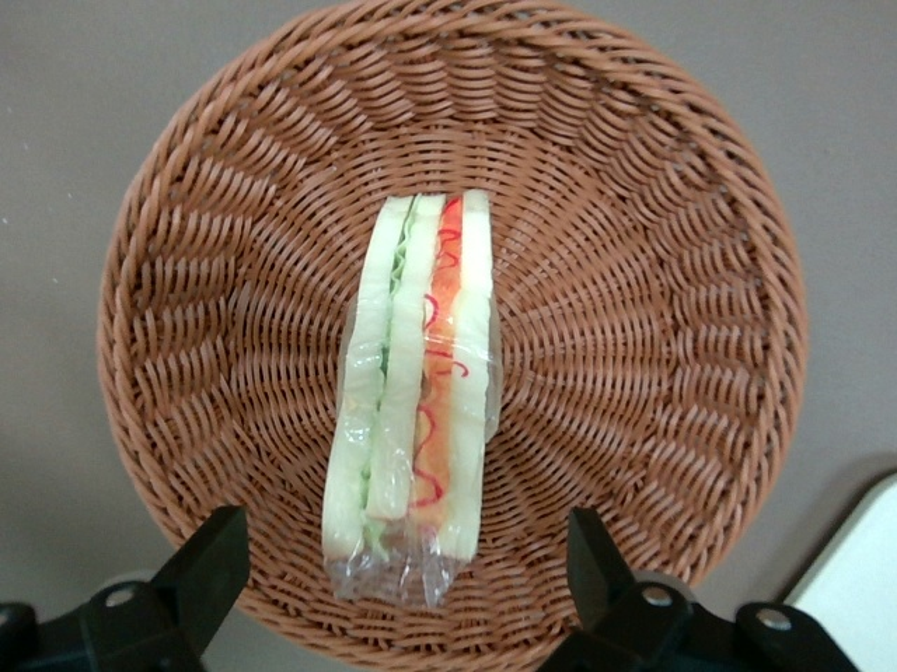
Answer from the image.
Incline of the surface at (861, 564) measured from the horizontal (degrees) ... 4°
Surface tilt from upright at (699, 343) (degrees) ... 23°
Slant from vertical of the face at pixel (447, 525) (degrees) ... 64°
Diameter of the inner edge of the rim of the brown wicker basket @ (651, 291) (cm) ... 26.9cm
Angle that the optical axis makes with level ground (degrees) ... 80°
